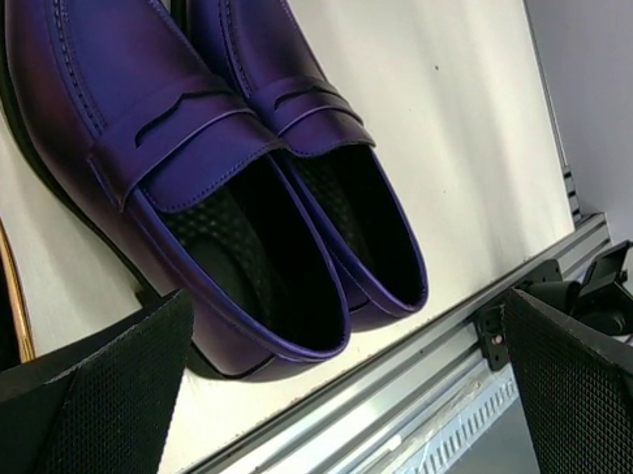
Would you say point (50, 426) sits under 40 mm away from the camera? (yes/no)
No.

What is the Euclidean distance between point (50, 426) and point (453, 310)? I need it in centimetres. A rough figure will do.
Roughly 47 cm.

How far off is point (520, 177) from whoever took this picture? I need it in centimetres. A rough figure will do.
Roughly 63 cm.

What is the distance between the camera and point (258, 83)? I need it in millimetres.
Roughly 312 mm.

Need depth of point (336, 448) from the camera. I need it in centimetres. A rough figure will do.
Roughly 39 cm.

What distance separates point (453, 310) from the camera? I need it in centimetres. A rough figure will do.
Roughly 52 cm.

